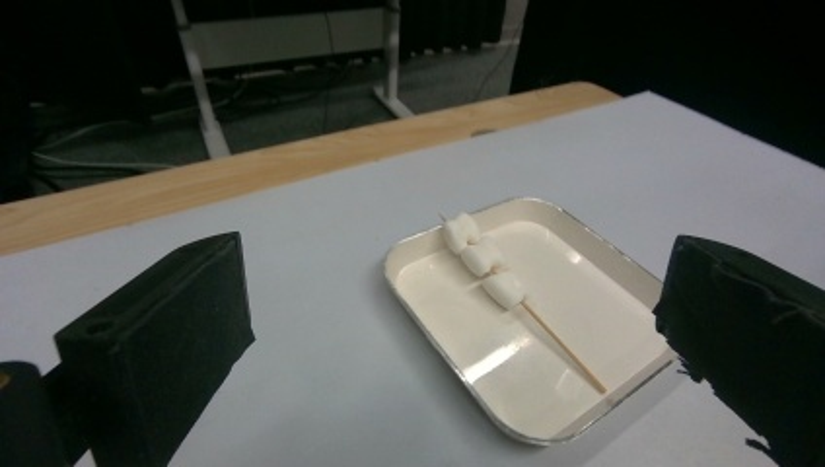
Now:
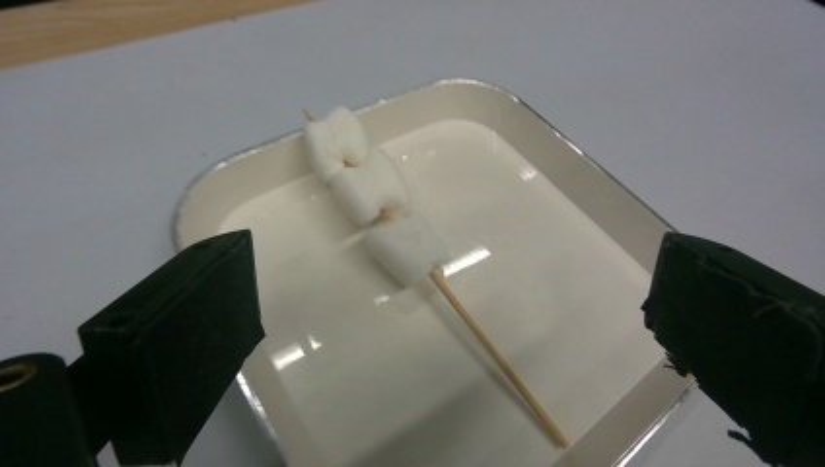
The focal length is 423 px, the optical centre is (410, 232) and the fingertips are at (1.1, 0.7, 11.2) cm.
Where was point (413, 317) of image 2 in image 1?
[512, 326]
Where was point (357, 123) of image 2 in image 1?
[473, 221]
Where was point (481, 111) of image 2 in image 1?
[539, 216]
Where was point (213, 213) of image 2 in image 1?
[395, 268]
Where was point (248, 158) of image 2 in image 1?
[414, 239]
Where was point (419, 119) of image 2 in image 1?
[503, 220]
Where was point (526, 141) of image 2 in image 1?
[568, 234]
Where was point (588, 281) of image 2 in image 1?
[615, 312]
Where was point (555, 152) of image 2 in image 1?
[587, 240]
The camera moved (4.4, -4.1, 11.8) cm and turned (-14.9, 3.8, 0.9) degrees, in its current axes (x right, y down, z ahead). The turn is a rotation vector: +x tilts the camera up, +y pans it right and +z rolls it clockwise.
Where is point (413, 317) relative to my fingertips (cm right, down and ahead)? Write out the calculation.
Same point in image 1: (512, 326)
Lens distortion: small
Corrected for the turn = (512, 326) rotated by (14.9, -3.8, -0.9) degrees = (481, 213)
Parallax in y = 213 - 317 = -104 px
Pixels from centre = 213 - 232 = -19 px
Depth = (focal length * move down - pixels from centre * move ahead) / parallax = (423 * (-4.1) - (-19) * 11.8) / (-104) = (-1734.3 - (-224.2)) / (-104) = -1510.1 / (-104) = 14.5 cm
Right of the camera = (x - centre x) * depth / focal length = (413 - 410) * 14.5 / 423 = 0.1 cm
Down from the camera = (y - centre y) * depth / focal length = (317 - 232) * 14.5 / 423 = 2.9 cm
From the fingertips = (right, down, depth) - fingertips = (0.1, 2.9, 14.5) - (1.1, 0.7, 11.2) = (-1.0, 2.2, 3.3) cm
If I closed now, would that point be between the fingertips? no
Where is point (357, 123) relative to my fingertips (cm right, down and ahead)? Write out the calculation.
Same point in image 1: (473, 221)
Lens distortion: small
Corrected for the turn = (473, 221) rotated by (14.9, -3.8, -0.9) degrees = (445, 107)
Parallax in x = 445 - 357 = 88 px
Pixels from centre = 445 - 410 = 35 px
Depth = (focal length * move right - pixels from centre * move ahead) / parallax = (423 * 4.4 - 35 * 11.8) / 88 = (1861.2 - 413) / 88 = 1448.2 / 88 = 16.5 cm
Right of the camera = (x - centre x) * depth / focal length = (357 - 410) * 16.5 / 423 = -2.1 cm
Down from the camera = (y - centre y) * depth / focal length = (123 - 232) * 16.5 / 423 = -4.3 cm
From the fingertips = (right, down, depth) - fingertips = (-2.1, -4.3, 16.5) - (1.1, 0.7, 11.2) = (-3.2, -5.0, 5.3) cm
If I closed now, would that point be between the fingertips? no
